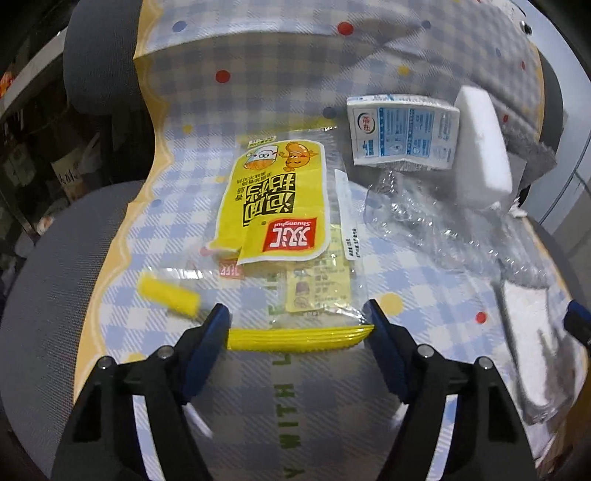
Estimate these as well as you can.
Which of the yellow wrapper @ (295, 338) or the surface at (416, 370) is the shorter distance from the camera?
The surface at (416, 370)
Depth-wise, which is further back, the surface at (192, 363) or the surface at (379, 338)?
The surface at (379, 338)
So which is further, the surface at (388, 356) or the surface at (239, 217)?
The surface at (239, 217)
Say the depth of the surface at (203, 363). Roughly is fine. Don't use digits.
Three inches
